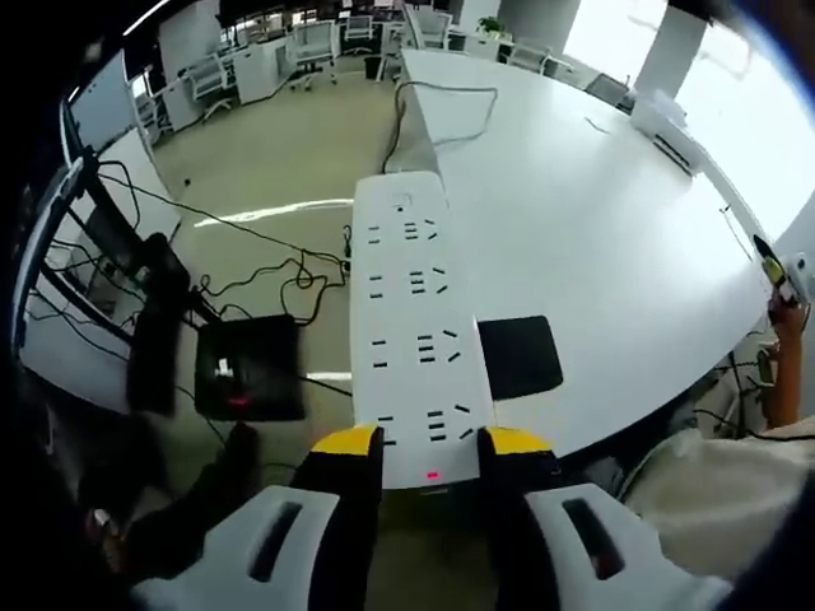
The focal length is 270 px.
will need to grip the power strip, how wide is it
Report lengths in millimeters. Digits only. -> 72
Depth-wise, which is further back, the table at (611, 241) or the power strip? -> table
